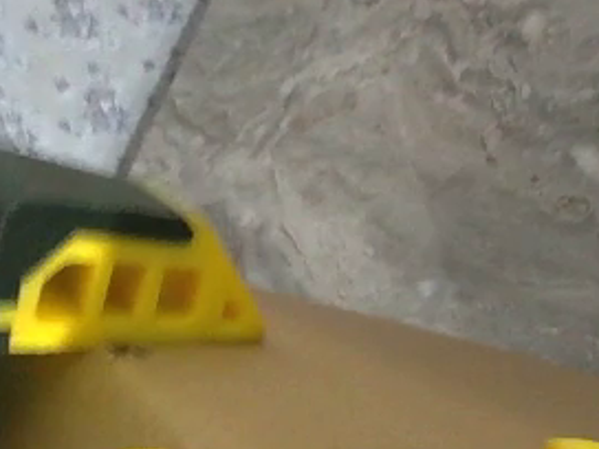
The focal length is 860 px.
> How far from the camera would you say the point at (564, 362) is? I need it in m. Round it. Number only.
0.41
> between the point at (575, 113) and the point at (181, 124) which is further from camera
point at (181, 124)
> In this picture, how far from the camera is the point at (232, 18)? I need it in m. Round it. Number only.
0.75
> How far is the point at (575, 113) located from the point at (564, 362)? I need it in m. Round it. Number only.
0.14
> Is the point at (175, 379) at a shallower depth than the point at (243, 441)? Return a boolean.
False
> please estimate depth for the point at (489, 150)
I need it in m. Round it. Number only.
0.49
